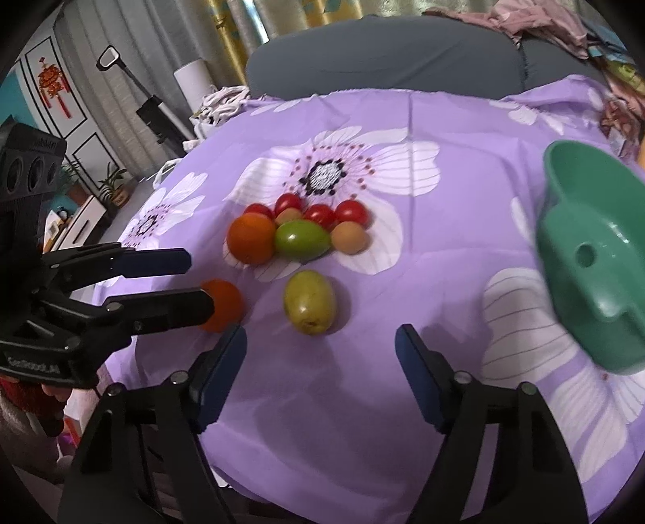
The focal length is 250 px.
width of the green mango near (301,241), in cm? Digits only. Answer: 4.5
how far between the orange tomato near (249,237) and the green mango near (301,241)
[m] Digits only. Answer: 0.043
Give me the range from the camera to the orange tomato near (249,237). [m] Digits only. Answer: 0.193
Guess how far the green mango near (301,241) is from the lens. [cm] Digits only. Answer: 19.0
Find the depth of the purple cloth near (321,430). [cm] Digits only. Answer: 10.5
